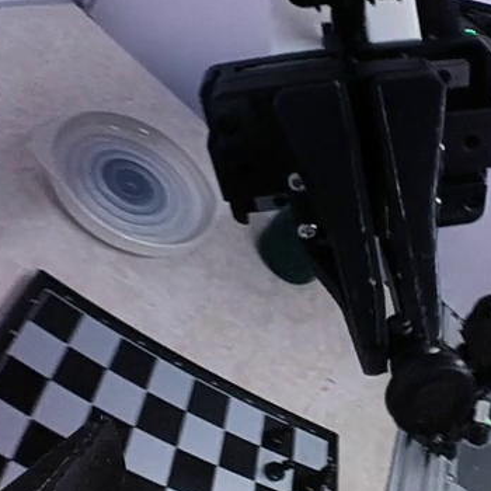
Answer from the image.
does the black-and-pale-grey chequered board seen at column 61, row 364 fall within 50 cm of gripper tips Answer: yes
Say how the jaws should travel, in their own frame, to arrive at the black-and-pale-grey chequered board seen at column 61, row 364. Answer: left: 16.8 cm, down: 13.0 cm and forward: 14.9 cm
